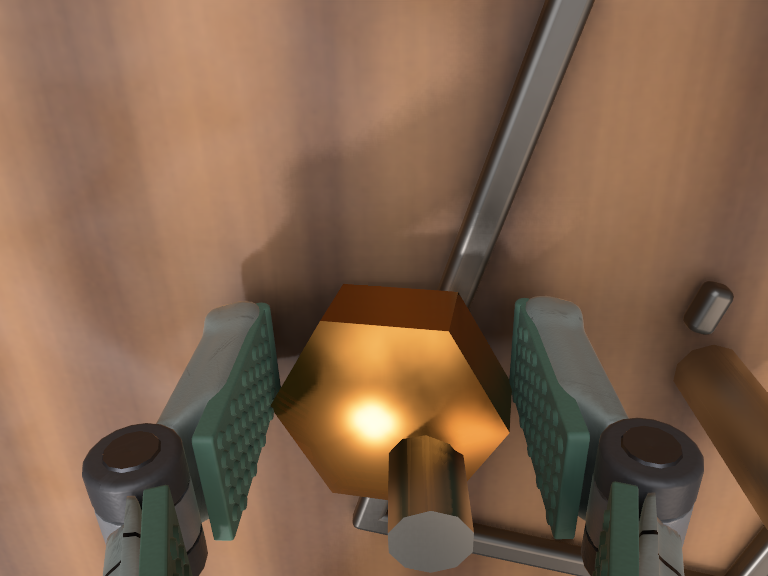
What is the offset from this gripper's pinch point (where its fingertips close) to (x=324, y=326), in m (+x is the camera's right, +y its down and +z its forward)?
(-0.014, -0.011, -0.005)

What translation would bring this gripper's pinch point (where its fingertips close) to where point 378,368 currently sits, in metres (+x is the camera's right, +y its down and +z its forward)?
(-0.003, -0.003, -0.008)

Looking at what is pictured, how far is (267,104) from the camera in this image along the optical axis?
129mm

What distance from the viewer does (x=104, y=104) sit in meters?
0.13

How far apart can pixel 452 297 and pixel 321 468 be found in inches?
1.89

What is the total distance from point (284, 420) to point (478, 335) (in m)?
0.05

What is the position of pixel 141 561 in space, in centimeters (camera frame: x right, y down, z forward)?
(-3.1, 3.5, 8.3)

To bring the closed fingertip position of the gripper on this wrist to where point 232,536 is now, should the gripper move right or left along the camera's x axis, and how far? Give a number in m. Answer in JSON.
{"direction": "left", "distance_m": 0.028}

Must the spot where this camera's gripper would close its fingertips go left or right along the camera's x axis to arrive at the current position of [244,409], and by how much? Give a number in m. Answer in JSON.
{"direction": "left", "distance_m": 0.028}

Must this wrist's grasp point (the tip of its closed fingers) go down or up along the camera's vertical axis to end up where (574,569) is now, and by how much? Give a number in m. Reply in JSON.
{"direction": "down", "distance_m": 0.061}

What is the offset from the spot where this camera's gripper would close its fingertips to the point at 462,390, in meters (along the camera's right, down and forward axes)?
(0.014, 0.001, -0.007)

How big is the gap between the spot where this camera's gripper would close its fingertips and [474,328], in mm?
22

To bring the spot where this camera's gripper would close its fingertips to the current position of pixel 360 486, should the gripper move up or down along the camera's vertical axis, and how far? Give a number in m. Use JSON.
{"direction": "down", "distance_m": 0.024}

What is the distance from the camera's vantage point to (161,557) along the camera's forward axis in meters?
0.08

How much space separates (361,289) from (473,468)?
4.5 centimetres

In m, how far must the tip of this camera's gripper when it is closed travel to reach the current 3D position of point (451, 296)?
0.02

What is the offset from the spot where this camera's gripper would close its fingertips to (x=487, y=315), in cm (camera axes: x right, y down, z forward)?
(2.2, -1.3, 1.7)

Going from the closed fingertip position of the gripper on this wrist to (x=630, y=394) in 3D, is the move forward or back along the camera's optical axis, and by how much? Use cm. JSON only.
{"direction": "forward", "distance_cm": 2.7}

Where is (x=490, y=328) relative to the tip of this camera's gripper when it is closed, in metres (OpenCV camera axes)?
(0.023, -0.009, 0.019)

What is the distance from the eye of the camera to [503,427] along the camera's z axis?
132 mm
